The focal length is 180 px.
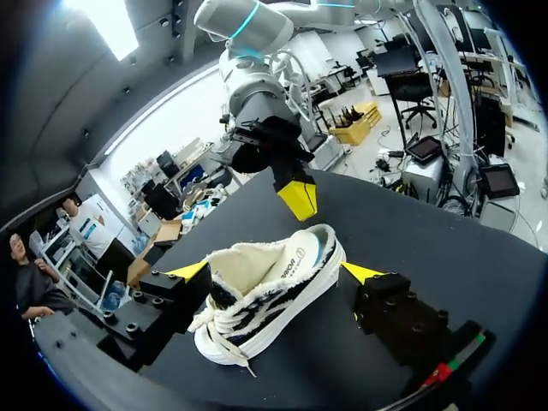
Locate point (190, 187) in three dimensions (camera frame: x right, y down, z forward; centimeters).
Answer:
(-73.4, -12.0, 143.9)

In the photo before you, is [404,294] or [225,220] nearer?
[404,294]

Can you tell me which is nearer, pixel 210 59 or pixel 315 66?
pixel 210 59

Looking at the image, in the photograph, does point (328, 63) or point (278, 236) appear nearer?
point (278, 236)

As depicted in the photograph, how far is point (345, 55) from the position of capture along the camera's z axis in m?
4.443

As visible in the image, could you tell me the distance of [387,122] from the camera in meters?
2.059

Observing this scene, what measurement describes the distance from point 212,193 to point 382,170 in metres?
1.492

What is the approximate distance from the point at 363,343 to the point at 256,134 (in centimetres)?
26.6

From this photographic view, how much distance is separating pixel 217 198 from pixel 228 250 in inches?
47.02

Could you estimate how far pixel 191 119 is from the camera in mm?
3927

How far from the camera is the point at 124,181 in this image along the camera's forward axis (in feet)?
11.726

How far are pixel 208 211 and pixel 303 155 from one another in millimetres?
1138

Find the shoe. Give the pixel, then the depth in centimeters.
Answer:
(267, 292), 15.1 centimeters

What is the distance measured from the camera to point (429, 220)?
0.616 ft

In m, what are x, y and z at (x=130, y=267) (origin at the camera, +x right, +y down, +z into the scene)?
(-1.549, 0.711, 1.371)

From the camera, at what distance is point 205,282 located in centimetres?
9.8

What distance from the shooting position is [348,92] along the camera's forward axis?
4.629 m

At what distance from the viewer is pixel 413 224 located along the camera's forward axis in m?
0.202
